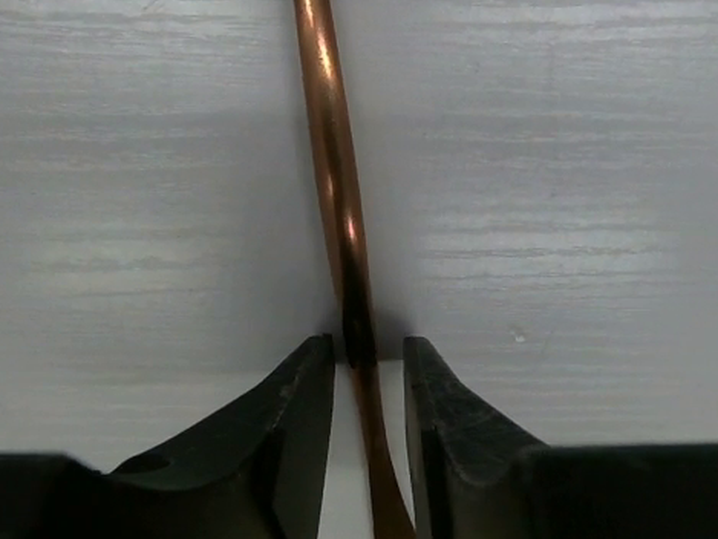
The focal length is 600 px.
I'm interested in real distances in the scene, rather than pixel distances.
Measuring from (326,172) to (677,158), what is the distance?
3.20 inches

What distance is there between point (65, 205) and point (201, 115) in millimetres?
36

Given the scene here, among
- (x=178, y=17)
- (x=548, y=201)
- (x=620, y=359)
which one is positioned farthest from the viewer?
(x=620, y=359)

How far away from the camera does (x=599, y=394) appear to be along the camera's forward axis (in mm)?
163

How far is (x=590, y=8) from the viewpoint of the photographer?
12.0cm

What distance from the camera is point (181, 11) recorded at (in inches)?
4.60

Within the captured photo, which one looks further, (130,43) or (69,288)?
(69,288)

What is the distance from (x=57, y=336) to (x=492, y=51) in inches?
4.66

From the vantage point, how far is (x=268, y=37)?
0.120 meters

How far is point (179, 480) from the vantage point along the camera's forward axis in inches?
2.47

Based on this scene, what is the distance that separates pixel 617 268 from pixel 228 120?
0.099 m

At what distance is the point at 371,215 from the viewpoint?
5.39 inches

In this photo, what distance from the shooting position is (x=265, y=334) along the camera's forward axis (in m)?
0.148

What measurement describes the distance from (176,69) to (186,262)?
0.042m

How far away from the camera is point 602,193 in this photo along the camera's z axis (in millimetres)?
138

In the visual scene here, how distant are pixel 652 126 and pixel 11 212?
0.466 ft

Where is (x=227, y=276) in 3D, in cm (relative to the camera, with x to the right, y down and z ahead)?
(-3.0, 0.2, 14.1)

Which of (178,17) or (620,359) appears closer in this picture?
(178,17)

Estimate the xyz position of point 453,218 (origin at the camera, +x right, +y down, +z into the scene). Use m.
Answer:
(0.022, -0.012, 0.138)

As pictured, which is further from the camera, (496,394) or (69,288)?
(496,394)

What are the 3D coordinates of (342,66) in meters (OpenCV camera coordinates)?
(-0.003, -0.041, 0.123)

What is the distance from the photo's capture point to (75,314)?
14.3cm

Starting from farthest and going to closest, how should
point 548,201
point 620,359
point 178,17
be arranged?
point 620,359, point 548,201, point 178,17
